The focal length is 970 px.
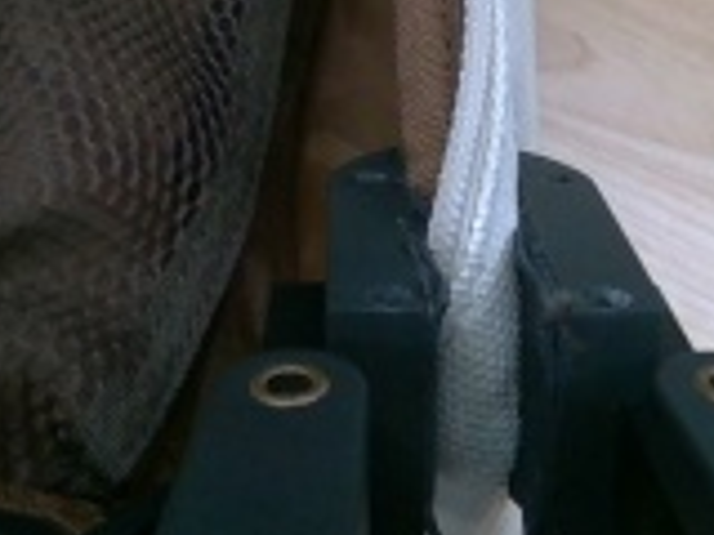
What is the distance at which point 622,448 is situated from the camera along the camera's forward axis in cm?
7.7

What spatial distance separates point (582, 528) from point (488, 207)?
0.027m

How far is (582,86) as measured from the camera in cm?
24.0

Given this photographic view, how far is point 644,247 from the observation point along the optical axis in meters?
0.231

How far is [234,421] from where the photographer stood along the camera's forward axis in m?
0.068

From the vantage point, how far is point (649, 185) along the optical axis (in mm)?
233

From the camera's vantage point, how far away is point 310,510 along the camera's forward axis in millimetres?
60

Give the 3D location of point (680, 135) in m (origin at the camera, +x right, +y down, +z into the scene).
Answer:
(0.079, -0.032, 0.235)

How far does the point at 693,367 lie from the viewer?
0.074 m

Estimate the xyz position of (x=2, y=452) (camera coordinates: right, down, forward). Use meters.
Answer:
(-0.037, 0.019, 0.103)

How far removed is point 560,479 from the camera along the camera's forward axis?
78 mm

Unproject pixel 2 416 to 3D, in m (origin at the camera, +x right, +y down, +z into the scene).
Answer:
(-0.037, 0.015, 0.104)

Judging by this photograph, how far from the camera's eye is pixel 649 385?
0.074 metres
